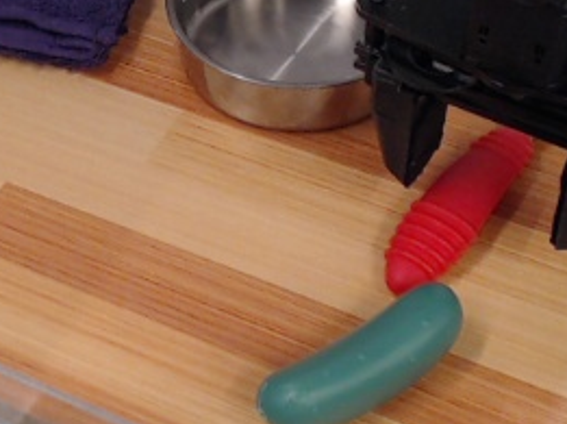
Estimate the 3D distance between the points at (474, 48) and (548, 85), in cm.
2.3
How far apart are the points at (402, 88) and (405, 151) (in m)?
0.030
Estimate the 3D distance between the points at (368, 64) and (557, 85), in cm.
6.6
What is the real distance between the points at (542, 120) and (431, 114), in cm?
4.3
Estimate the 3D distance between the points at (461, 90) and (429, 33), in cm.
2.3
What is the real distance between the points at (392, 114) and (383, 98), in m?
0.006
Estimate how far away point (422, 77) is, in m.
0.401
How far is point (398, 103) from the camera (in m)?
0.405
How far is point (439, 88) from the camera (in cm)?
40.4
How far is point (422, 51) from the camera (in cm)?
40.0
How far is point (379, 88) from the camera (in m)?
0.405
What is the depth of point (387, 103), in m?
0.408
